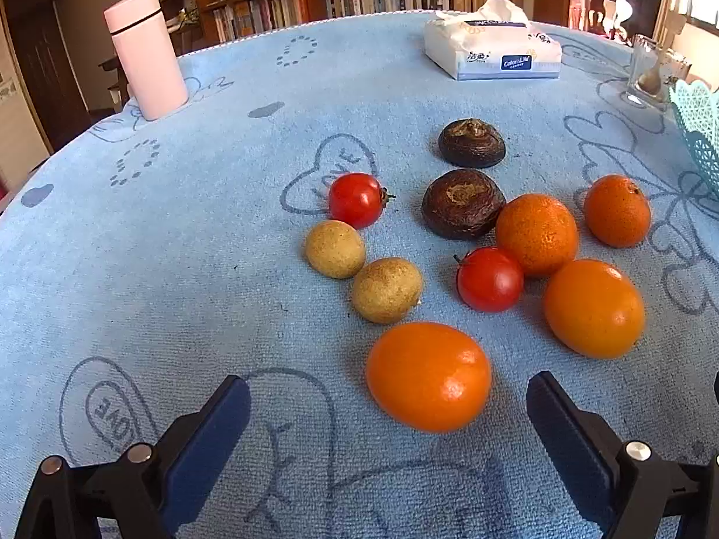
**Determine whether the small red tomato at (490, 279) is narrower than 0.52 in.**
no

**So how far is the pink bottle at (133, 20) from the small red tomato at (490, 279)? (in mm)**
414 mm

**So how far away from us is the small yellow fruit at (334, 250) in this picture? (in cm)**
15.3 cm

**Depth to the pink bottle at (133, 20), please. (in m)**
0.229 m

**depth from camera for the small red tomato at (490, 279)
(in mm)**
137 mm

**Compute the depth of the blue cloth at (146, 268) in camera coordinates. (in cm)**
17.4 cm

